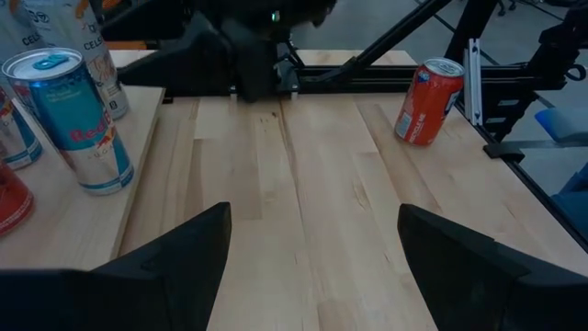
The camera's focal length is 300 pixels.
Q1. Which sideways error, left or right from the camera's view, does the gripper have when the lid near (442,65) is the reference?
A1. left

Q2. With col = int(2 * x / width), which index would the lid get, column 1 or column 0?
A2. column 1

